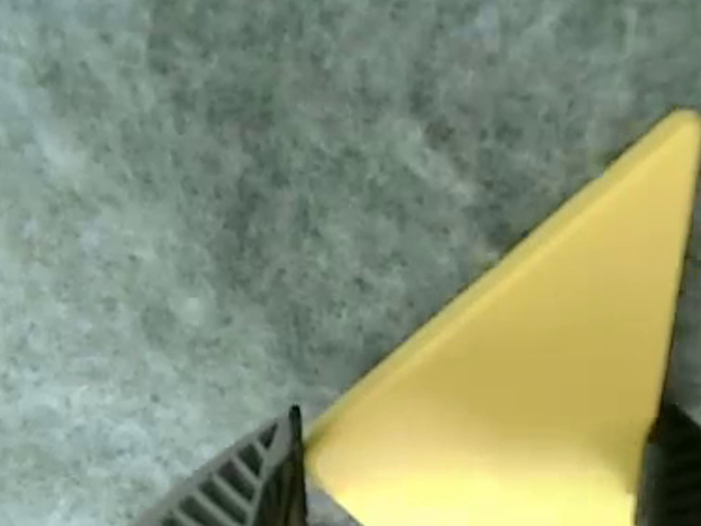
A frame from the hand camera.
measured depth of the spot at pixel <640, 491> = 11.1 cm
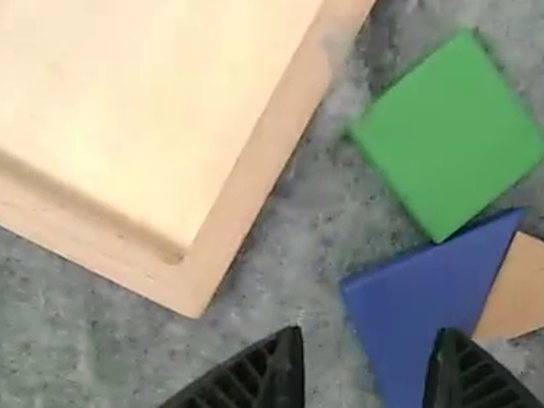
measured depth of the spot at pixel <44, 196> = 15.6 cm
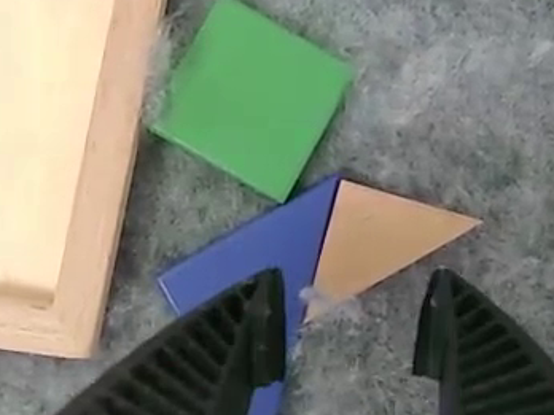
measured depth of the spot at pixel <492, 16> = 17.2 cm
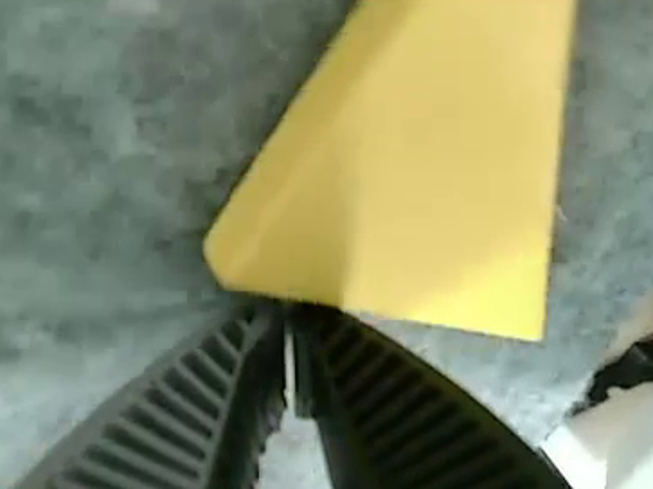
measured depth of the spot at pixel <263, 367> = 11.2 cm
